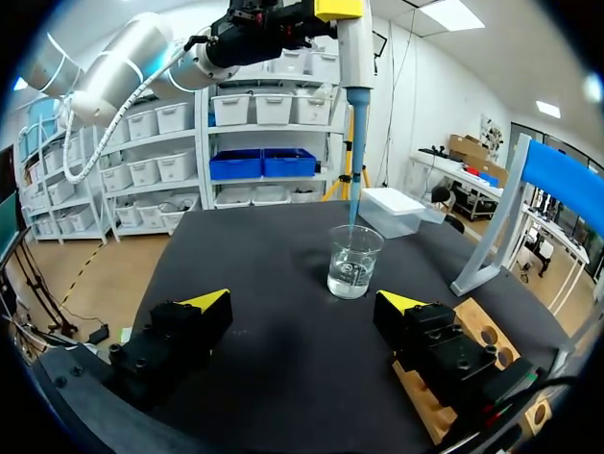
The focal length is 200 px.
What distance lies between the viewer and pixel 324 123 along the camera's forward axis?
57.39 inches

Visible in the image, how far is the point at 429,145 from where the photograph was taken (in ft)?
7.718

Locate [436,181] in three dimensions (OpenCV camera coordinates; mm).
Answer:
(2064, -688, 2562)

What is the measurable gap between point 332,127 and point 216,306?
1.646 m

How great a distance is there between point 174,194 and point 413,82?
3.175 m

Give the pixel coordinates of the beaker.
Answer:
(354,262)

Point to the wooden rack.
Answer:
(471, 333)

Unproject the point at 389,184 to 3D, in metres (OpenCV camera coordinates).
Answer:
(1.171, -0.569, 2.500)

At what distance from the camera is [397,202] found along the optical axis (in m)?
0.394

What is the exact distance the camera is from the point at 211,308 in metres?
0.094

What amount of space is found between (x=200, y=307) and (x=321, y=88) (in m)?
1.481

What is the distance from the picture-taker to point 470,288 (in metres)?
0.239

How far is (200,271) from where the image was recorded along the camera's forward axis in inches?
11.21

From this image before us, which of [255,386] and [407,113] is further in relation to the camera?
[407,113]

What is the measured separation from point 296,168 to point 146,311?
4.816 feet

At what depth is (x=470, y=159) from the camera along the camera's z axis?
2.140 meters

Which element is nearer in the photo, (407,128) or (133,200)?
(133,200)

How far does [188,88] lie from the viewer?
0.225 metres

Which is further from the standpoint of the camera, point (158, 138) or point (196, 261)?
point (158, 138)
